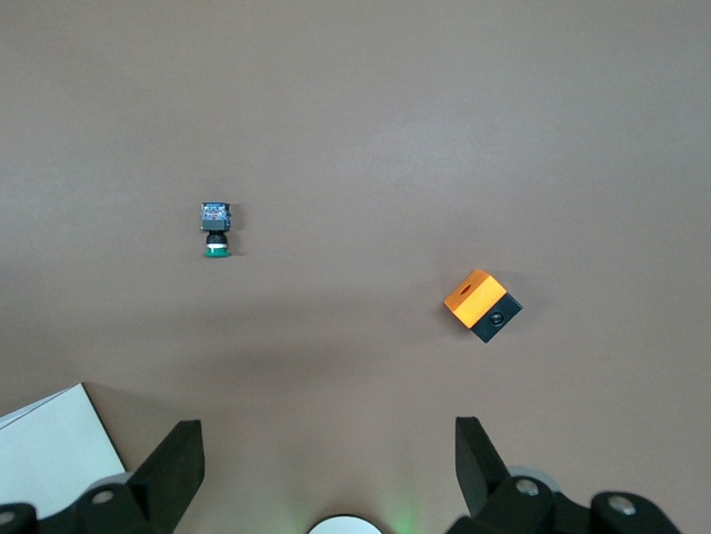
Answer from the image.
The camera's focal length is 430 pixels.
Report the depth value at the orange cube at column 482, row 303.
Roughly 0.575 m

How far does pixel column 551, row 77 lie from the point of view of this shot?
Roughly 0.607 m

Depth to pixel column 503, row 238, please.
Roughly 0.639 m

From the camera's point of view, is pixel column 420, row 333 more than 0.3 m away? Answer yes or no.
Yes

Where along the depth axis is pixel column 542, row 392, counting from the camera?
Roughly 0.670 m

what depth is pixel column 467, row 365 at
Roughly 0.666 m

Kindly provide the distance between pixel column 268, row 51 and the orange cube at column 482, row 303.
Roughly 0.463 m

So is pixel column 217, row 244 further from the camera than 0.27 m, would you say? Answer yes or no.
Yes

